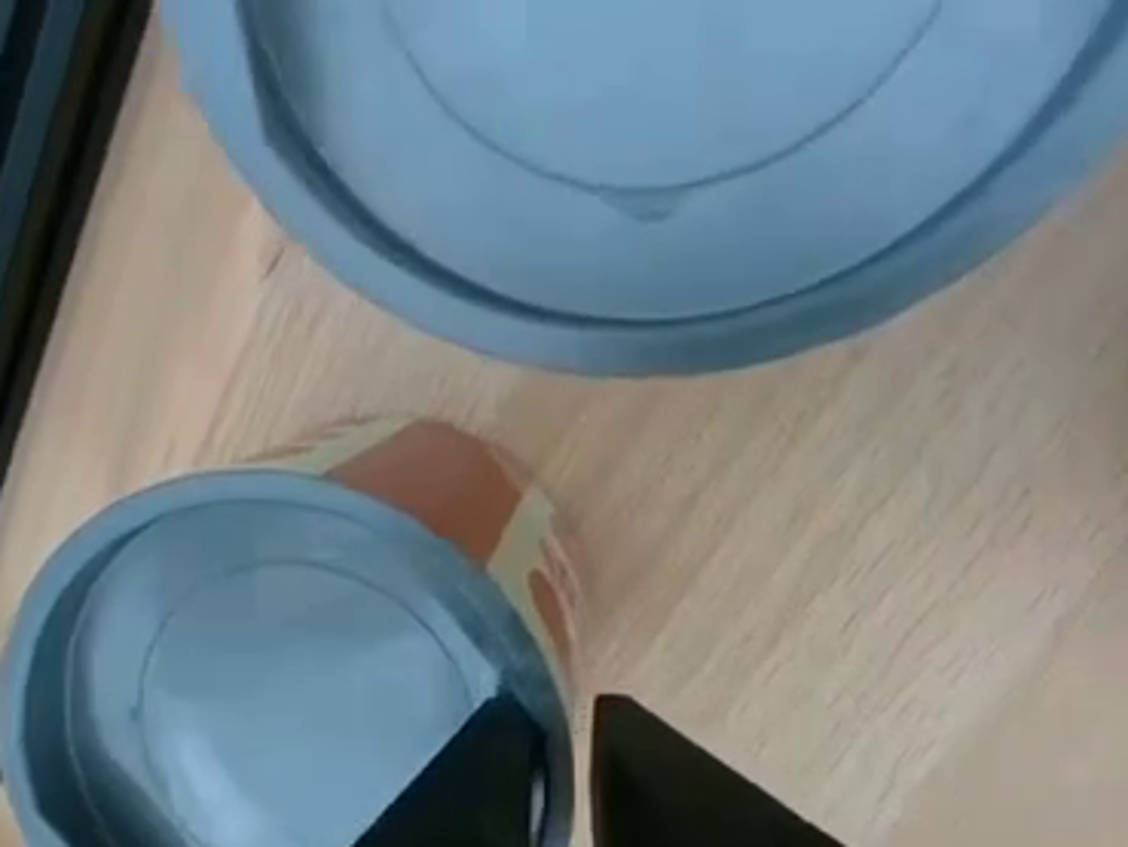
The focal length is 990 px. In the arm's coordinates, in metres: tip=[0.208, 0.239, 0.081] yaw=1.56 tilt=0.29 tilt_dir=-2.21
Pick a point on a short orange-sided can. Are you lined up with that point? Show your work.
Short orange-sided can: at (239, 689)
Going straight down, the gripper lands at: (600, 629)
Error right in the picture: about -0.035 m
Error up in the picture: about 0.004 m
Picture right, in the arm's axes = (cos(yaw), sin(yaw)) = (cos(1.56), sin(1.56)) = (0.011, 1.000)
Picture up, in the arm's axes = (-sin(yaw), cos(yaw)) = (-1.000, 0.011)
Move = error right * picture right + error up * picture up = -0.035 * (0.011, 1.000) + 0.004 * (-1.000, 0.011) = (-0.004, -0.035) m
New position = tip + move = (0.208, 0.239) + (-0.004, -0.035) = (0.204, 0.204) m
Distance to move = sqrt((-0.004)^2 + (-0.035)^2) = 0.035 m
Lined up (within 0.02 m)? 0.035 >= 0.02, so no
